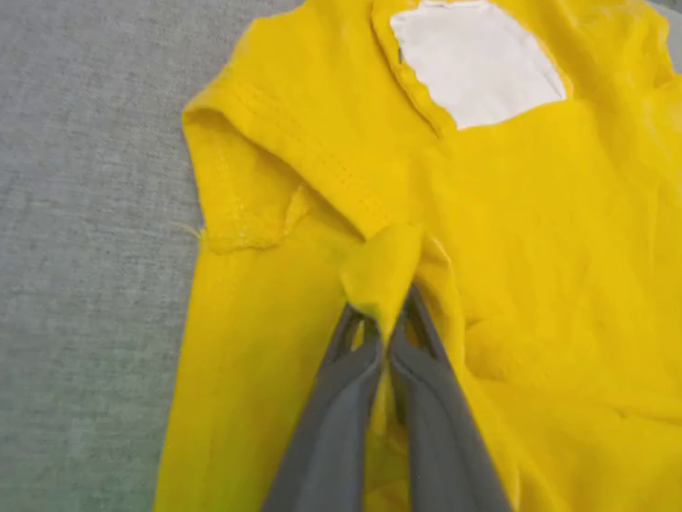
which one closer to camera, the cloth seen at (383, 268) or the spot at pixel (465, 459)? the spot at pixel (465, 459)
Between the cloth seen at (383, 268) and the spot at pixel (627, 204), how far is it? 11.0 cm
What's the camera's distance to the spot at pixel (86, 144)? 11.7 cm
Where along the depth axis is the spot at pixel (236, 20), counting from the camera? 14.8 cm
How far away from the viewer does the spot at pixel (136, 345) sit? 10.1 cm
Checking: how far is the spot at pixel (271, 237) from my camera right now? 11.6 cm
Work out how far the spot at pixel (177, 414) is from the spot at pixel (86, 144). 7.2 cm
